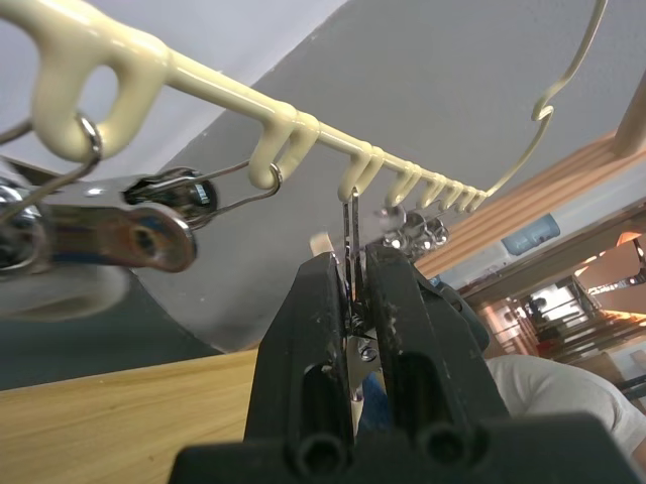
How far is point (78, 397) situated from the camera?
0.914 feet

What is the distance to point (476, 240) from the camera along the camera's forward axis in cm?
46.7

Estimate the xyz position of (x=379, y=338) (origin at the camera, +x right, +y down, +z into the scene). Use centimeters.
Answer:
(1.0, 1.7, 7.2)

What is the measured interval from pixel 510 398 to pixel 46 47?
104.8 centimetres

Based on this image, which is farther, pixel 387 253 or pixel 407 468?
pixel 387 253

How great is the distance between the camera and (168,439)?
1.048 ft

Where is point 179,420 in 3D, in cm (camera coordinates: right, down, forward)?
(-12.1, 15.0, 33.4)

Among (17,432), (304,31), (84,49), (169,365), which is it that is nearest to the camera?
(84,49)

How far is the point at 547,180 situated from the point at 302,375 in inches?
18.32

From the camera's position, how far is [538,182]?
0.448 m

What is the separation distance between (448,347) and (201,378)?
35.2 cm

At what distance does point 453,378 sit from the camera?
0.062m

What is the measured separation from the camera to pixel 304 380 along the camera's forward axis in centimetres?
6.3

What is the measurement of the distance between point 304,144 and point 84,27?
54 millimetres

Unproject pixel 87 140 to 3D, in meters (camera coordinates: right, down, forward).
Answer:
(-0.054, -0.023, 0.090)

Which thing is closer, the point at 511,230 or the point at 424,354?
the point at 424,354

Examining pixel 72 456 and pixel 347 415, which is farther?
pixel 72 456

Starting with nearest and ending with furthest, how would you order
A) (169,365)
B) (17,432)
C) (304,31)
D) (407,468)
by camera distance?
(407,468) < (17,432) < (169,365) < (304,31)

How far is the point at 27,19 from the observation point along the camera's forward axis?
0.234 feet

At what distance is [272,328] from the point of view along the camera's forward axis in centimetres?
7.5

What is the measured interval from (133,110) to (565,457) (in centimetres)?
10.0

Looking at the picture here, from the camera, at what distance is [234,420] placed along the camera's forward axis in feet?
1.251
